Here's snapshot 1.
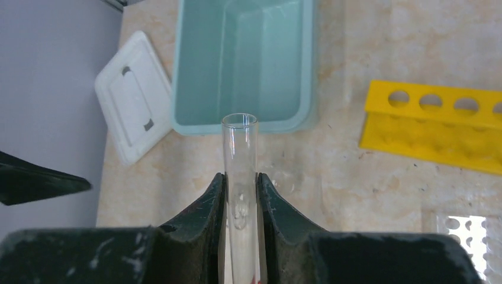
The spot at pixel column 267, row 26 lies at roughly 19.2 in from the camera.
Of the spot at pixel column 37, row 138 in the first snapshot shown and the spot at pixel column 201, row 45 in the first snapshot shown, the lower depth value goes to the spot at pixel column 201, row 45 in the first snapshot shown.
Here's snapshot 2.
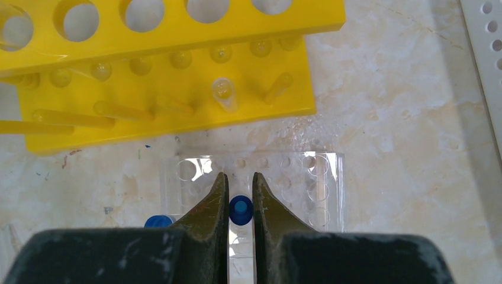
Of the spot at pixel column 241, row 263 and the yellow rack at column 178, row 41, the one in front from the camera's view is the yellow rack at column 178, row 41.
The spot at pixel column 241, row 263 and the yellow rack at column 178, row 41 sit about 7.1 in from each other.
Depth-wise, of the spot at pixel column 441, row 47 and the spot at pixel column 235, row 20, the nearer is the spot at pixel column 235, row 20.
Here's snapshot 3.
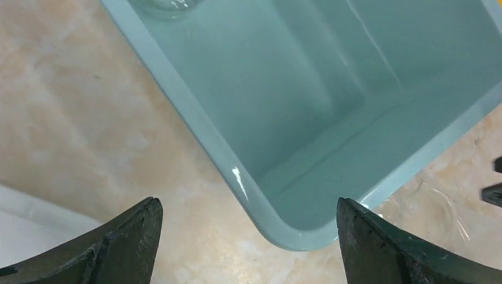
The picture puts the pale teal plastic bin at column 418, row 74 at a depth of 12.3 in.
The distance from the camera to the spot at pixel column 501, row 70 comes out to 9.6 in.
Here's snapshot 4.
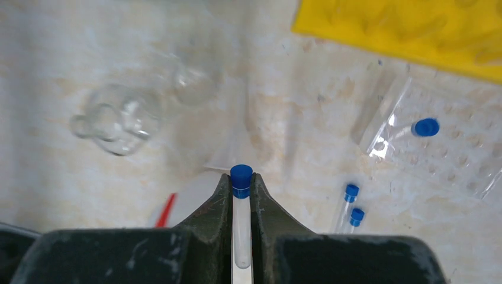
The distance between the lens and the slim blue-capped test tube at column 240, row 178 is 5.1 in.
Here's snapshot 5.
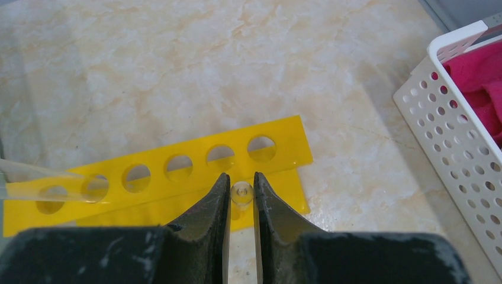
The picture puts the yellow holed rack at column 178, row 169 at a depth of 10.9 in.
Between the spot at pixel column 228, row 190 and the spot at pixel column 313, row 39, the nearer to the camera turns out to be the spot at pixel column 228, row 190.
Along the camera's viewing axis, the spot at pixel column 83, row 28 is 13.2 in out.
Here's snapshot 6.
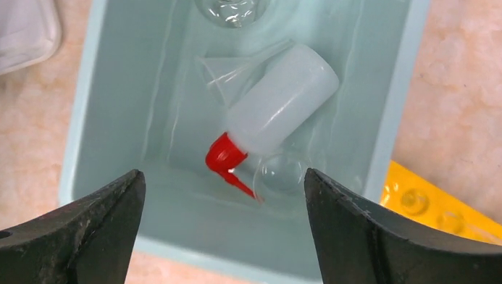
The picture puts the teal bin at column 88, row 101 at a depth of 8.2 in.
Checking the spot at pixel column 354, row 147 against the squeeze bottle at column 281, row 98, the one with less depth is the spot at pixel column 354, row 147.
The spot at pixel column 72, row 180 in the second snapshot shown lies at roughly 8.4 in from the camera.
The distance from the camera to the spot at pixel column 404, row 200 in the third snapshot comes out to 14.7 in.
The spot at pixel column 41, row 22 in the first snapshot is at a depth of 23.0 in.
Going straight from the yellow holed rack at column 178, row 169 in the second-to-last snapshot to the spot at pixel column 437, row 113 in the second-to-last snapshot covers 10.4 in.
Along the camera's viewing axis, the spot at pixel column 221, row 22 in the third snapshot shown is 13.5 in out.
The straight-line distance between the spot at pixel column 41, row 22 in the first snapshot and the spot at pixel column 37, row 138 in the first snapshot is 10.5 in.
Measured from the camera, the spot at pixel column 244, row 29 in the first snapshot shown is 20.1 in away.
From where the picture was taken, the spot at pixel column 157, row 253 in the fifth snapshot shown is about 1.3 in away.
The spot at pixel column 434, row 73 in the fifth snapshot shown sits 9.1 in from the camera.
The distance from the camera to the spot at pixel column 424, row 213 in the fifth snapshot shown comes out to 10.4 in.
